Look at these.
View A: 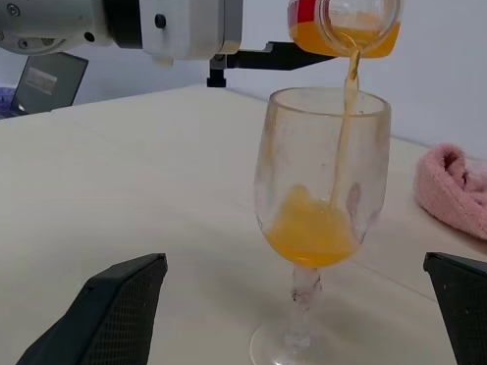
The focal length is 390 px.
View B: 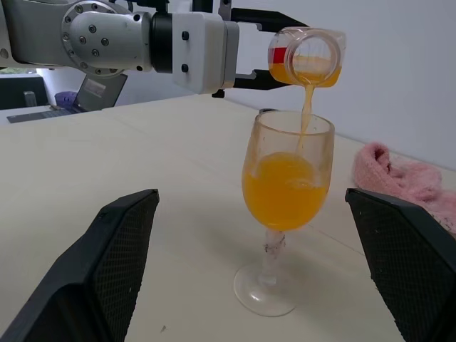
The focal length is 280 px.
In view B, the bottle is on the right.
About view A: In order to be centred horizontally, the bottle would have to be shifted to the left.
